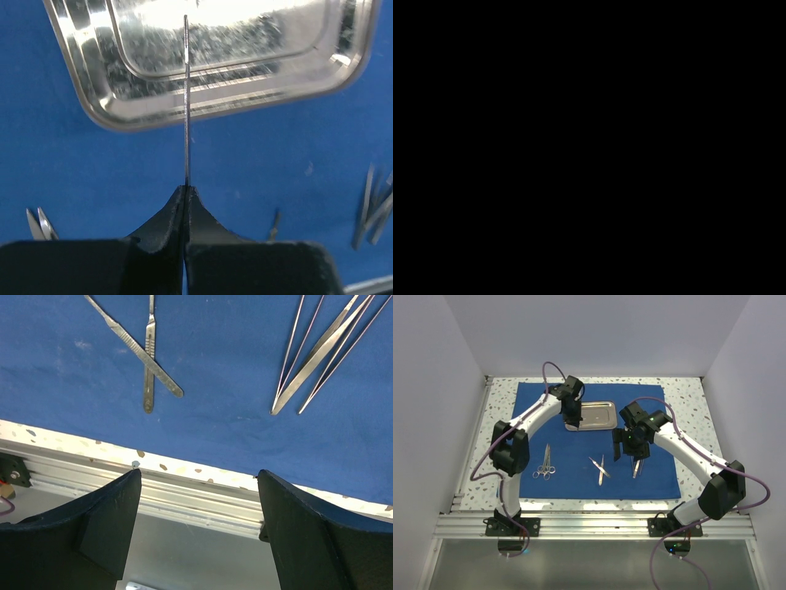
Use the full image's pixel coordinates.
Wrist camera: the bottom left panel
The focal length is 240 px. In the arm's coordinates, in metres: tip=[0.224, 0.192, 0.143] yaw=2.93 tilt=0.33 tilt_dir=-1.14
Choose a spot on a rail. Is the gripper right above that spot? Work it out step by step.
Rail: at (74, 474)
Where the gripper would land: (224, 395)
Error right in the image: about -0.245 m
Error up in the image: about -0.166 m
Image right, in the arm's axes = (cos(yaw), sin(yaw)) = (cos(2.93), sin(2.93)) = (-0.978, 0.210)
Image up, in the arm's axes = (-sin(yaw), cos(yaw)) = (-0.210, -0.978)
Move = error right * image right + error up * image up = -0.245 * (-0.978, 0.210) + (-0.166) * (-0.210, -0.978) = (0.274, 0.111) m
Goal = tip + move = (0.224, 0.192) + (0.274, 0.111) = (0.498, 0.303) m
Length of the move = sqrt(0.274^2 + 0.111^2) = 0.296 m
Lined up (within 0.02 m)? 0.296 >= 0.02, so no
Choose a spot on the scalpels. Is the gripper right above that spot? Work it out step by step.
Scalpels: at (146, 356)
Where the gripper would land: (224, 395)
Error right in the image: about -0.079 m
Error up in the image: about 0.037 m
Image right, in the arm's axes = (cos(yaw), sin(yaw)) = (cos(2.93), sin(2.93)) = (-0.978, 0.210)
Image up, in the arm's axes = (-sin(yaw), cos(yaw)) = (-0.210, -0.978)
Move = error right * image right + error up * image up = -0.079 * (-0.978, 0.210) + 0.037 * (-0.210, -0.978) = (0.069, -0.053) m
Goal = tip + move = (0.224, 0.192) + (0.069, -0.053) = (0.293, 0.139) m
Length of the move = sqrt(0.069^2 + (-0.053)^2) = 0.087 m
Lined up (within 0.02 m)? 0.087 >= 0.02, so no
